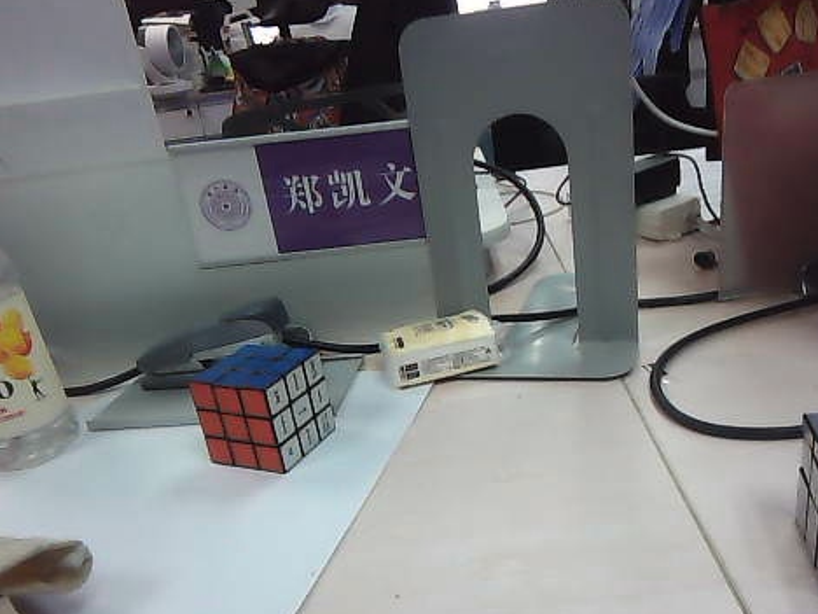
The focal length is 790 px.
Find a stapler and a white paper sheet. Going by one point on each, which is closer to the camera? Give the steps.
Stapler: pixel (168, 364), depth ≈ 60.7 cm
White paper sheet: pixel (210, 555), depth ≈ 41.2 cm
Depths: 41.2 < 60.7
Answer: white paper sheet
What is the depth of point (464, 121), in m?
0.540
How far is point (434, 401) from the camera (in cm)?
54.1
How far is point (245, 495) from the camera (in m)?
0.461
